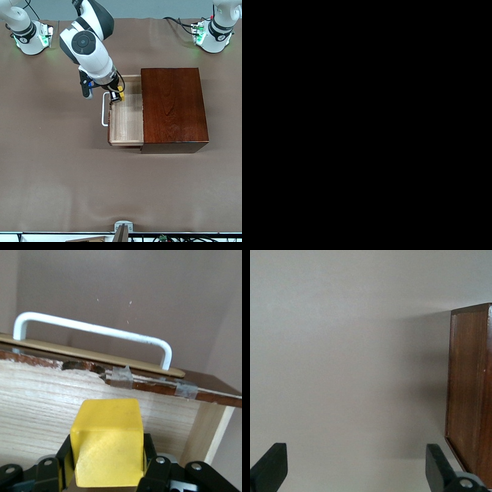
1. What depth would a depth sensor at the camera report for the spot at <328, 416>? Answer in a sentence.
The image puts the spot at <328, 416> at a depth of 65.1 cm.
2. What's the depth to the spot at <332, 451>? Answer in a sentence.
As far as I can tell, the spot at <332, 451> is 67.0 cm from the camera.
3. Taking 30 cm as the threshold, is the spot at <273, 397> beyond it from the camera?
Yes.
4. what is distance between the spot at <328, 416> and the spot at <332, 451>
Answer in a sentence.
The distance separating the spot at <328, 416> and the spot at <332, 451> is roughly 10.4 cm.
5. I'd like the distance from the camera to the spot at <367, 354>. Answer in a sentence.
Measured from the camera, the spot at <367, 354> is 61.5 cm away.
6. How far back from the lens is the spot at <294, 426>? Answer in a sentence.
The distance from the camera to the spot at <294, 426> is 65.9 cm.
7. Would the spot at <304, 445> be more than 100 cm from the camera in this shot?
No.
